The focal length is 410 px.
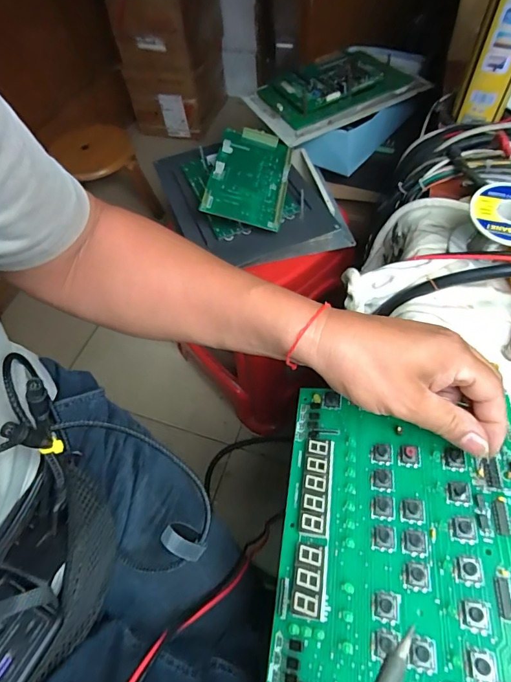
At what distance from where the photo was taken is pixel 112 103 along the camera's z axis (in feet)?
4.78

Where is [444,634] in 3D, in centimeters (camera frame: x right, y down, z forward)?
(10.7, 16.2, 25.4)

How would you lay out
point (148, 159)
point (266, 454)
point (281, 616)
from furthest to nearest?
point (148, 159) → point (266, 454) → point (281, 616)

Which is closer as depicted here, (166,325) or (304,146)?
(166,325)

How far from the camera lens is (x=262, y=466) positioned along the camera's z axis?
0.96 m

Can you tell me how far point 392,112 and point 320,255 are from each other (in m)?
0.31

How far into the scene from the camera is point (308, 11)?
1121 mm

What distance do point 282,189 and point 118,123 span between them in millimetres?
1242

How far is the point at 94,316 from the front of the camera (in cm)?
32.8

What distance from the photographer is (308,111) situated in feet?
2.24

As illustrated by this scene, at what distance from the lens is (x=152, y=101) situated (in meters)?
1.43

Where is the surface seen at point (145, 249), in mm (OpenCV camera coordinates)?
(-85, -73, 313)

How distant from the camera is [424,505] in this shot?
28.9 centimetres

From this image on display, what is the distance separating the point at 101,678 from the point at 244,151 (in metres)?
0.63

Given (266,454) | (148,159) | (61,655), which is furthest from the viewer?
(148,159)

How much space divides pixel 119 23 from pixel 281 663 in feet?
5.24

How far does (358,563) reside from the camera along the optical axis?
11.17 inches

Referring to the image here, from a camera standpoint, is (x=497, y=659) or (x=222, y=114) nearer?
(x=497, y=659)

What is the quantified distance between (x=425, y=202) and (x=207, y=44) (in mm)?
1390

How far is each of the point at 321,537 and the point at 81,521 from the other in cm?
17.1

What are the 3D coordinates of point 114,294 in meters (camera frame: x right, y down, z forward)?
(-0.108, -0.038, 0.315)

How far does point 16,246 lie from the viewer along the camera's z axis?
248 millimetres
